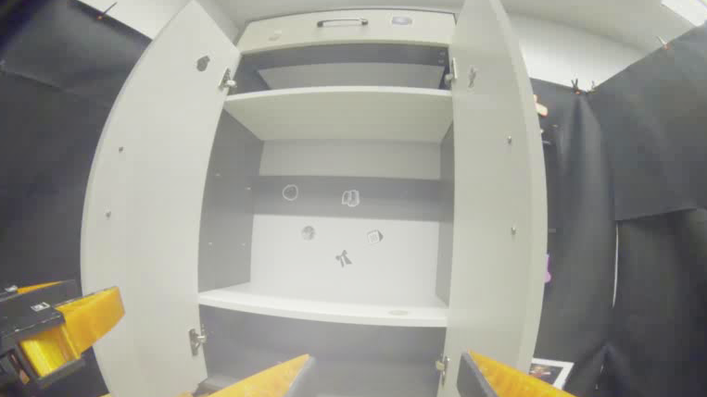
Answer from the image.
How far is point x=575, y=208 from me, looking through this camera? 86.0 cm
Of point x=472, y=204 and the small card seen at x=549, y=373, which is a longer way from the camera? the small card seen at x=549, y=373
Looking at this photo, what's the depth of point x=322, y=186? 76.9 cm
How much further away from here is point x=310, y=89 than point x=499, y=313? 32.8 cm
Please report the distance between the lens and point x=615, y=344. 65.6 cm
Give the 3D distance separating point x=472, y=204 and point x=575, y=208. 81.7 cm
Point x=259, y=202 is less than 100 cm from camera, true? yes
